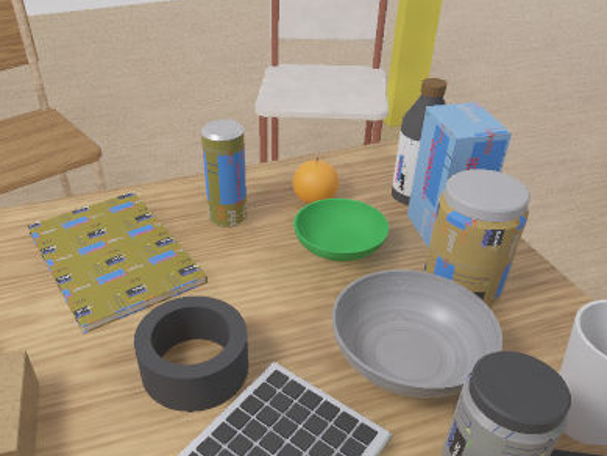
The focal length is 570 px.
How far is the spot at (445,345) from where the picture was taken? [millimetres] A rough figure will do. 589
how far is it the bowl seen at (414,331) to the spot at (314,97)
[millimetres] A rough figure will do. 1475
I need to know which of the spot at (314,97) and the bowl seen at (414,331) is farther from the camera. spot at (314,97)
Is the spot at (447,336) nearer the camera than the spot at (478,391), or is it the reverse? spot at (478,391)
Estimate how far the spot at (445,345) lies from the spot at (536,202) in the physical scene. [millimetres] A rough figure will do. 1906
